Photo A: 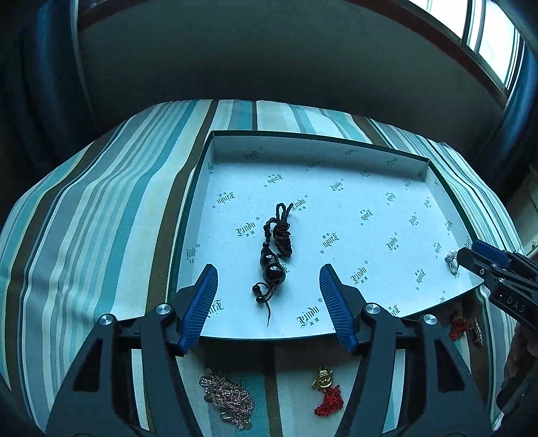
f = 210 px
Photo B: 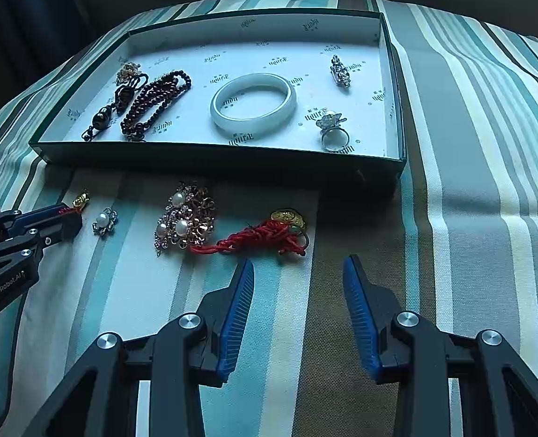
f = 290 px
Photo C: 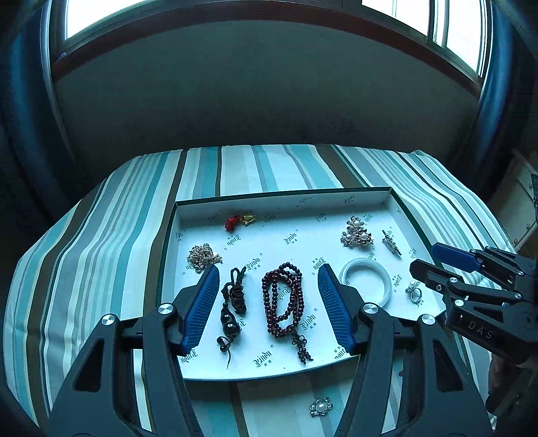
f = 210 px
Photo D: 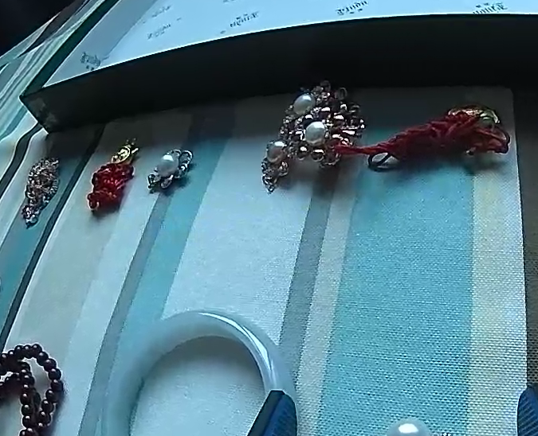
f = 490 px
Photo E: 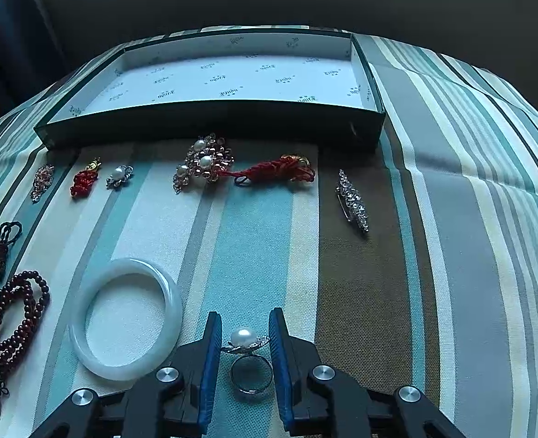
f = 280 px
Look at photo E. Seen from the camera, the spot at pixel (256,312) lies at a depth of 0.13 meters.
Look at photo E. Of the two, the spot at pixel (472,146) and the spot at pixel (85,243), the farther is the spot at pixel (472,146).
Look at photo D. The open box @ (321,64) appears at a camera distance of 0.20 meters.
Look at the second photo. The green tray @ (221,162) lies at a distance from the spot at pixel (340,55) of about 0.18 meters.
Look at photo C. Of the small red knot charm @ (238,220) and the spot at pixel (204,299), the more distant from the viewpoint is the small red knot charm @ (238,220).
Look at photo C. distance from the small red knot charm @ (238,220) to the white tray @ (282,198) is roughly 0.07 meters
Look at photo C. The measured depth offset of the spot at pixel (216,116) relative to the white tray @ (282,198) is 0.32 meters.
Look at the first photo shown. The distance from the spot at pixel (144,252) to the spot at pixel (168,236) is 0.03 meters.
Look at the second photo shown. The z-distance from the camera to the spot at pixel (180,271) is 0.16 meters.
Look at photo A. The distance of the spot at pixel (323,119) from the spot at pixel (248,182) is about 0.23 meters.
